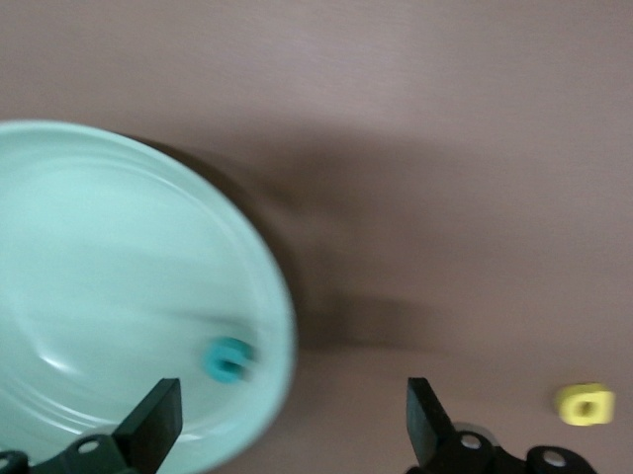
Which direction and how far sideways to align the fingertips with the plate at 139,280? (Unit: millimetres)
For the plate at 139,280: 83 mm left.
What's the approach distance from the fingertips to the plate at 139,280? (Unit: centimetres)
The plate at 139,280: 3.7 cm.
